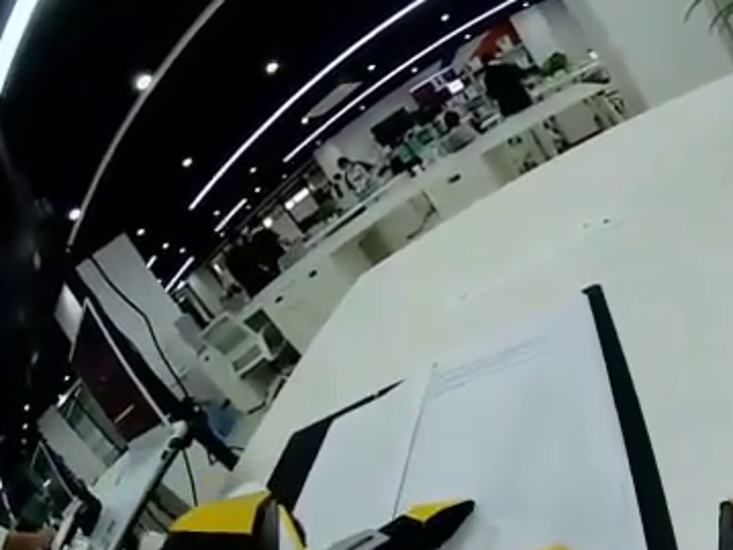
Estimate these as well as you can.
distance camera to point x=533, y=379: 326 mm
point x=729, y=78 depth from viewpoint: 691 mm
direct distance the folder seen at x=517, y=436–point x=533, y=379: 62 mm
lens-to-folder seen at x=517, y=436 distance: 282 mm
depth of point x=517, y=225: 727 mm
point x=470, y=119 depth value: 4324 mm
